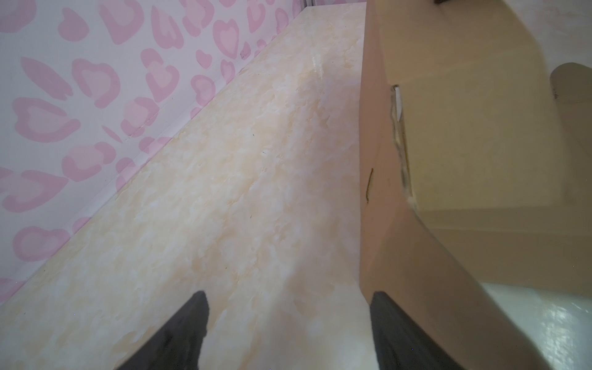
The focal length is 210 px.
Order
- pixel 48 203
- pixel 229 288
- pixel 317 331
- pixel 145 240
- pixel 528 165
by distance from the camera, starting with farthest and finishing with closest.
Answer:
pixel 48 203, pixel 145 240, pixel 229 288, pixel 317 331, pixel 528 165

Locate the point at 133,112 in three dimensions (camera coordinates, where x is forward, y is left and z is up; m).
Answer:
(0.377, 0.283, 0.123)

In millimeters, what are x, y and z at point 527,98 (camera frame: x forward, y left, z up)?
(75, -87, 29)

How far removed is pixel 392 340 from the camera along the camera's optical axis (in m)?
0.08

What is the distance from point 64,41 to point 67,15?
0.108ft

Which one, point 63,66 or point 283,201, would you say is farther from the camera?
point 63,66

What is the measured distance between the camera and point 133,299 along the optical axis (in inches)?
9.71

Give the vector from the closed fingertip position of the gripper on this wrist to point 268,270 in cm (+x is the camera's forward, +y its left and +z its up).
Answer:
(12.6, 2.3, -3.6)

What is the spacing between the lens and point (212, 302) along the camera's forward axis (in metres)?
0.22

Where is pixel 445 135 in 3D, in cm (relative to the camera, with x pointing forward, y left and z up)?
(8.4, -6.3, 1.9)

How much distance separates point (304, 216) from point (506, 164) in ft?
0.60

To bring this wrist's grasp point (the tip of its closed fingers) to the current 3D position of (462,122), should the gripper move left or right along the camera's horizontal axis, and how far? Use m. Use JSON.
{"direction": "right", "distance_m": 0.069}

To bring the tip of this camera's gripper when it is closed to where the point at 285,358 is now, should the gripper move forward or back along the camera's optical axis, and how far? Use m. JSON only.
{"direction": "forward", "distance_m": 0.082}

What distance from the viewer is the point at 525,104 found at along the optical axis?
0.248ft

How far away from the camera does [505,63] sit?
0.08 metres

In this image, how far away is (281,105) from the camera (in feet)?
1.22

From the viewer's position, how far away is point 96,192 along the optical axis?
1.219 ft

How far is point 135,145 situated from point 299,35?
0.43m

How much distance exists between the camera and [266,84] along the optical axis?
1.394ft

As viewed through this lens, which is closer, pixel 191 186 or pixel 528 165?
pixel 528 165

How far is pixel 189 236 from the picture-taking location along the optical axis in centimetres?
27.4

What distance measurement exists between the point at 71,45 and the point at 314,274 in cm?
44.1

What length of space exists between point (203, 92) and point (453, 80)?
0.49 m

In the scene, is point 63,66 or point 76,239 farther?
point 76,239

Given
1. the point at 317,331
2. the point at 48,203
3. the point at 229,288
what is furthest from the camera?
the point at 48,203

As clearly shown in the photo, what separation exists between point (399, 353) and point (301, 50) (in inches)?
20.25

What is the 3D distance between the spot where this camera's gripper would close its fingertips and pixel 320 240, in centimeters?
13.2
